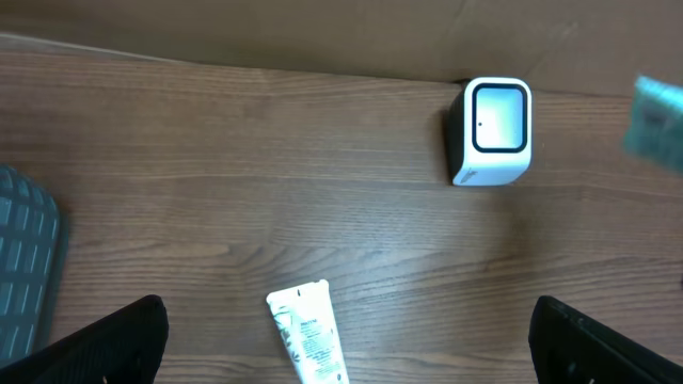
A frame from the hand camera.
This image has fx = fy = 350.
the white scanner distance along gripper axis (inches) ... 14
fingers to the white tube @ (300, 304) forward along the tool axis (inches) ... 9
gripper advance to level with the green packet (inches) ... 8
lateral correction for the white tube (inches; count right as positive) ... -2
